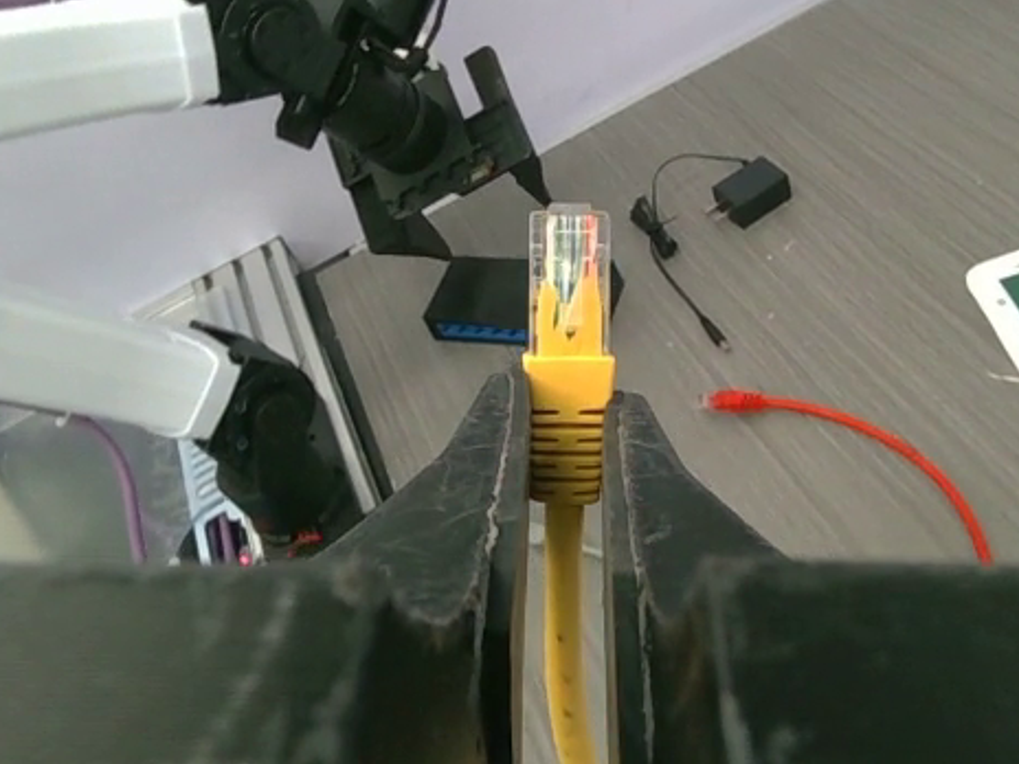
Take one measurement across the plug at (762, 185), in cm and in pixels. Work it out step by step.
Physical size: about 5.8 cm
Edges: (720, 212), (785, 171)
Size in pixels = sqrt((785 - 720)^2 + (212 - 171)^2) = 77 px
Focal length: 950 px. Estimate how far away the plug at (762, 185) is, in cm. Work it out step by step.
Distance = focal length * physical size / size in pixels = 950 * 5.8 / 77 = 71.6 cm
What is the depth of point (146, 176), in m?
0.806
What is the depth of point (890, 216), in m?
0.696
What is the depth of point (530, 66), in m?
0.893
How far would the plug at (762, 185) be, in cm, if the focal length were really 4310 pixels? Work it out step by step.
Distance = focal length * physical size / size in pixels = 4310 * 5.8 / 77 = 324.6 cm
